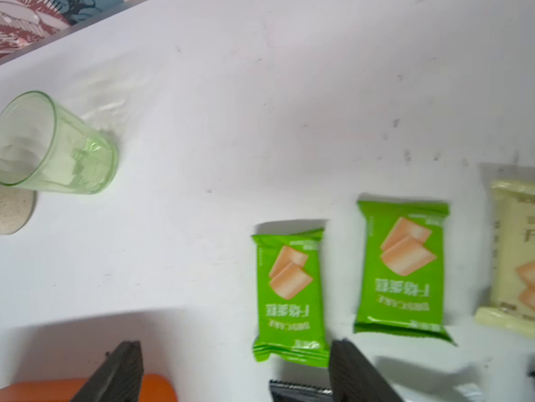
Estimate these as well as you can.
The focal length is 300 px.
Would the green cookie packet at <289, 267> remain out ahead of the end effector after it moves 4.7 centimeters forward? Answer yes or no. Yes.
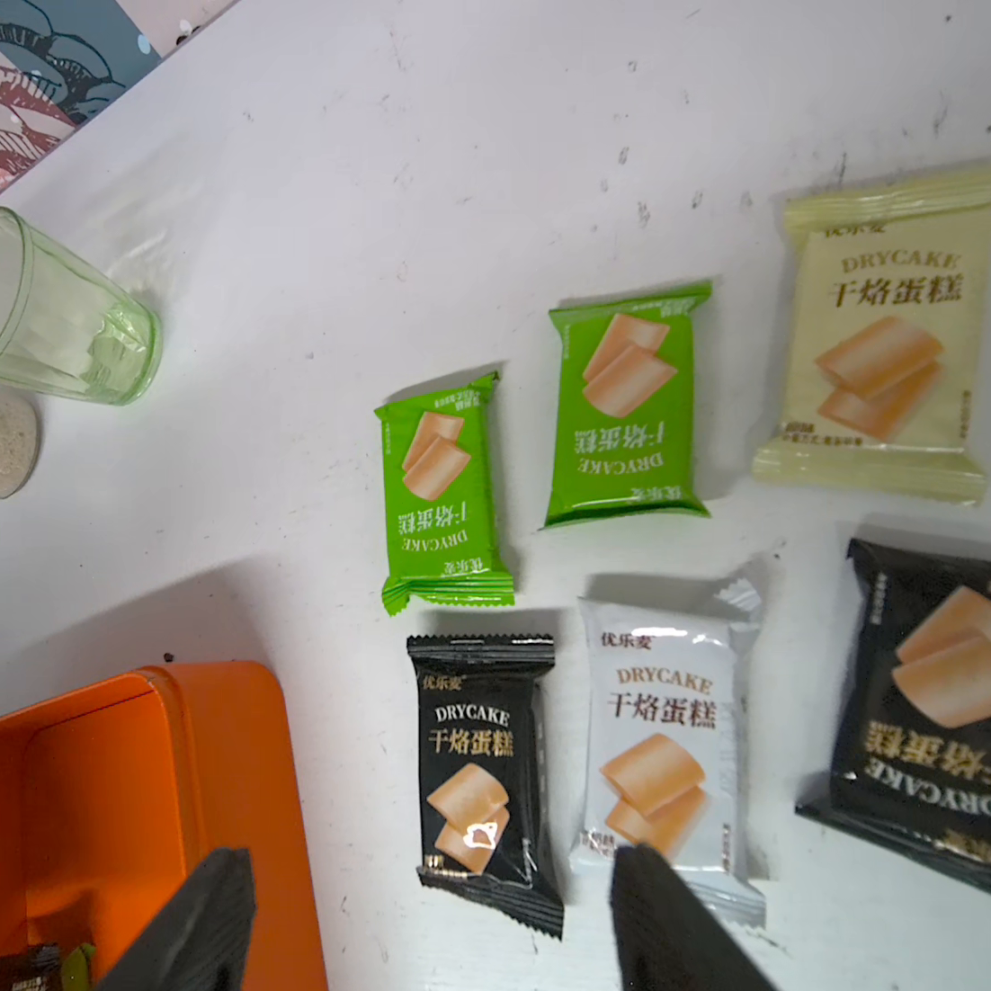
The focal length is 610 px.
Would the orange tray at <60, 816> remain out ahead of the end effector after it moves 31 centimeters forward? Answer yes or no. No.
